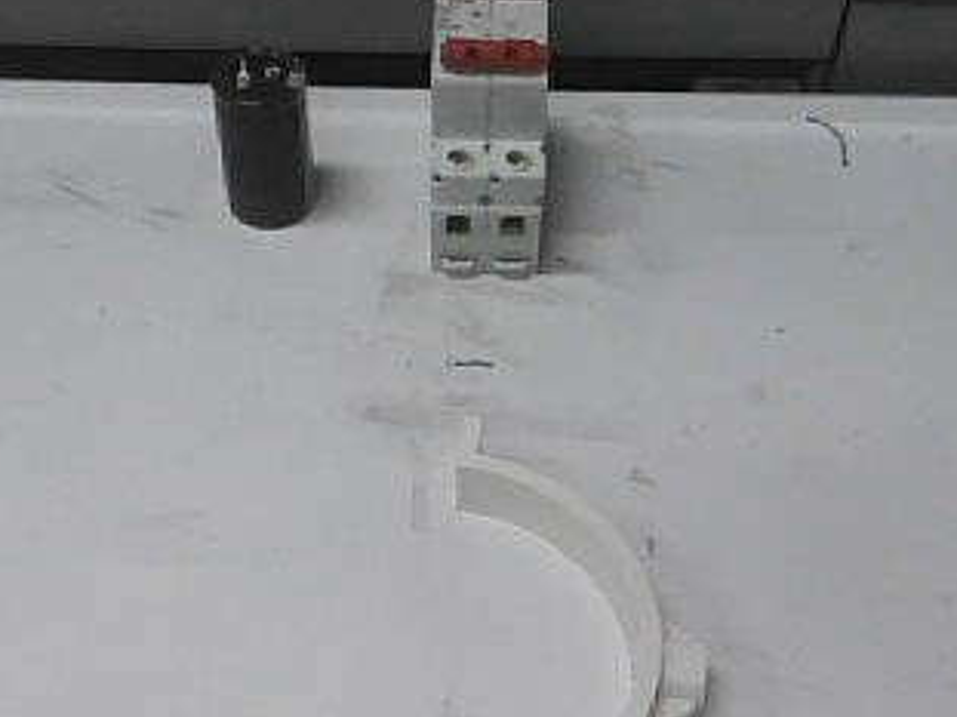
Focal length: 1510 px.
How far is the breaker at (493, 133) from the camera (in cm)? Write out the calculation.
True span ≈ 3.5 cm
Opposite edges: (432, 133), (546, 133)
Span in the image = 546 - 432 = 114 px
Distance from the camera = focal length · true span / span in the image = 1510 · 3.5 / 114 = 46.4 cm
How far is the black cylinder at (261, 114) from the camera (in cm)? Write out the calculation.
True span ≈ 5.6 cm
Opposite edges: (257, 52), (271, 227)
Span in the image = √((271 - 257)² + (227 - 52)²) = 176 px
Distance from the camera = focal length · true span / span in the image = 1510 · 5.6 / 176 = 48.0 cm
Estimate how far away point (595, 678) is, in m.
0.412
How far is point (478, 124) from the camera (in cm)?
46.6
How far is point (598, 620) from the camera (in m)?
0.423
